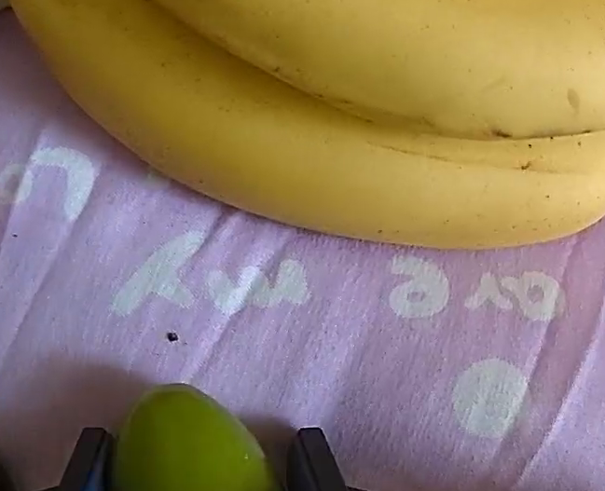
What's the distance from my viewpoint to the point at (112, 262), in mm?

131 mm or so.

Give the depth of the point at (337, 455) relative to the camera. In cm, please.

About 12.3 cm.

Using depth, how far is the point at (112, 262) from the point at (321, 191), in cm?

Roughly 5.2 cm.

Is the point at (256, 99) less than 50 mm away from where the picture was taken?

No.

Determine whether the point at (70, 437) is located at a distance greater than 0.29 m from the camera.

No.

